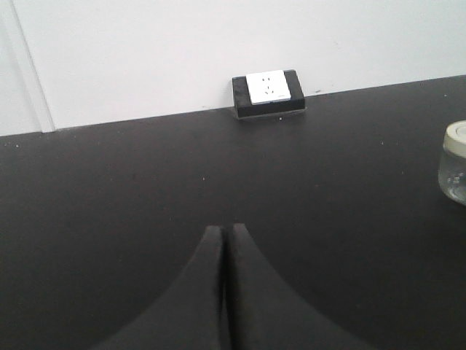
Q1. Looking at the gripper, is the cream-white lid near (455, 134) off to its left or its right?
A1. Right.

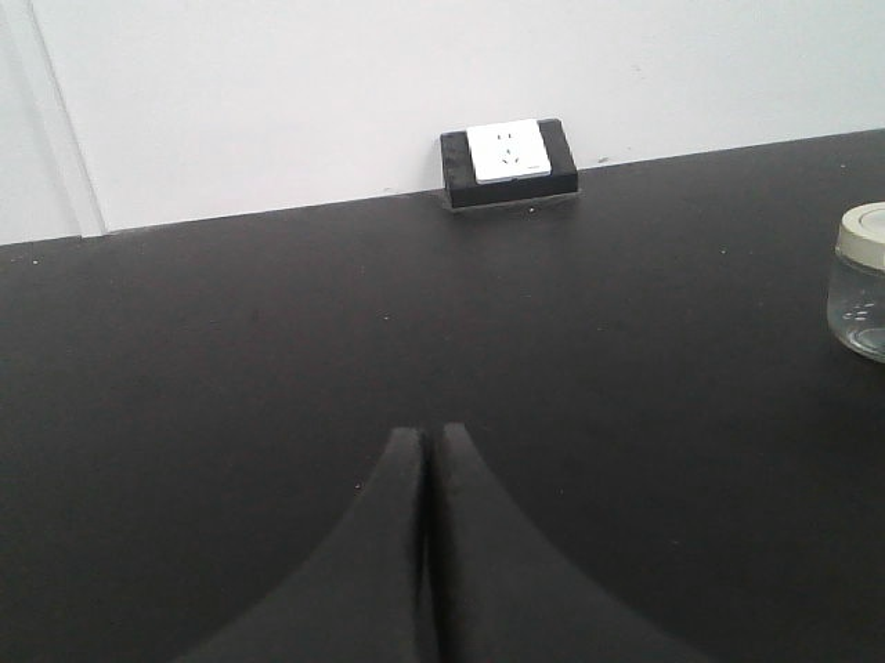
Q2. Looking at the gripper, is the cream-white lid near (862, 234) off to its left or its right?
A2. Right.

